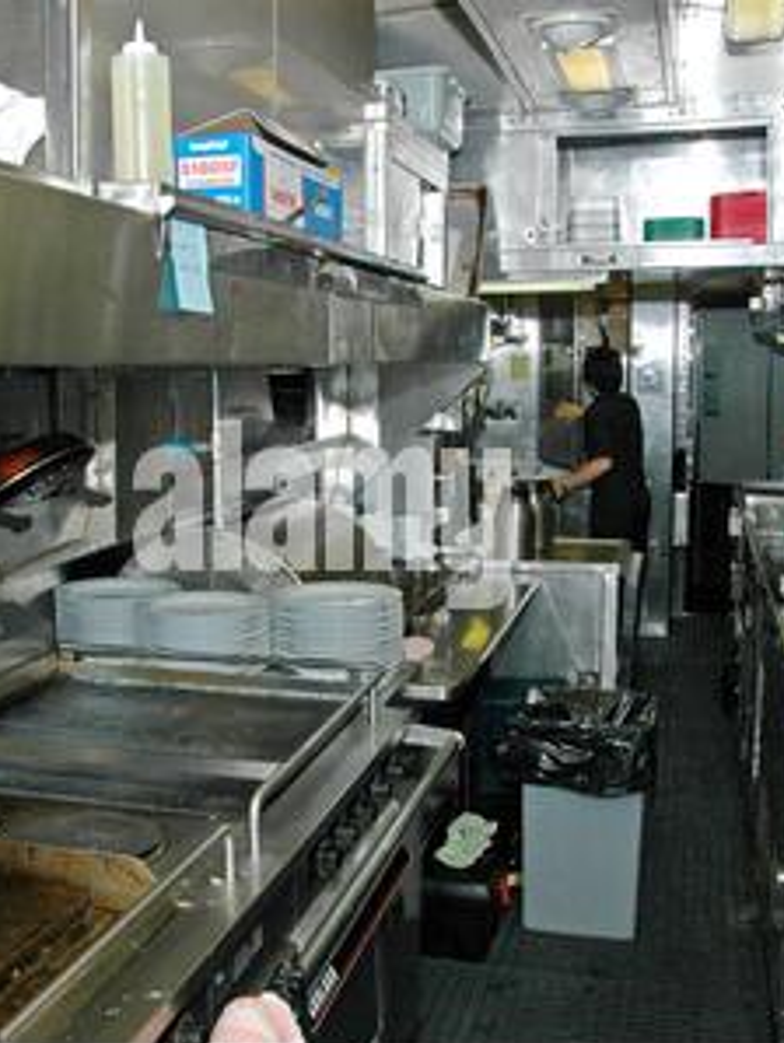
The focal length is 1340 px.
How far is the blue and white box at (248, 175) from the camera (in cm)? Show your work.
Edges: (174, 138), (343, 195)
True size ~ 30.1 cm
Size in pixels = sqrt((343 - 174)**2 + (195 - 138)**2) = 178 px
Depth = focal length * true size / size in pixels = 1340 * 30.1 / 178 = 226.6 cm
